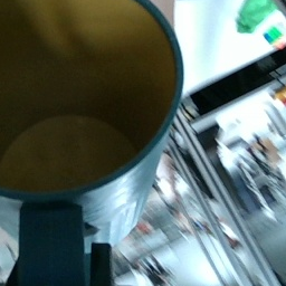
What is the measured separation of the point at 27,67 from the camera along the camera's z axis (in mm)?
180

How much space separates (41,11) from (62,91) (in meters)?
0.05

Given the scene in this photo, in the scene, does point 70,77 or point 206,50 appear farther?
point 206,50

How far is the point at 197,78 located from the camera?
5.137 ft

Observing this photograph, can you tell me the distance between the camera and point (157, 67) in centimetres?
15.4

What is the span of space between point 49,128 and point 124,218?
2.81 inches

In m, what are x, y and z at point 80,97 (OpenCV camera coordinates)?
(-0.029, -0.021, 0.202)

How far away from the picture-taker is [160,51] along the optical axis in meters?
0.15

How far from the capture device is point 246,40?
1443 mm

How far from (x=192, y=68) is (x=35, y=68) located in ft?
4.24

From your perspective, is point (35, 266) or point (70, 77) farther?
point (70, 77)

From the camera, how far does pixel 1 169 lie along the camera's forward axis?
0.20 meters

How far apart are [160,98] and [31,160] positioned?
0.08m

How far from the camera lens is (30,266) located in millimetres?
117

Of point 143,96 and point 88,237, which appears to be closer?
point 88,237

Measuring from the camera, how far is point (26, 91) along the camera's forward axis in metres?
0.19

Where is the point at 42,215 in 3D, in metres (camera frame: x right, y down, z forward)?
(-0.028, 0.020, 0.119)
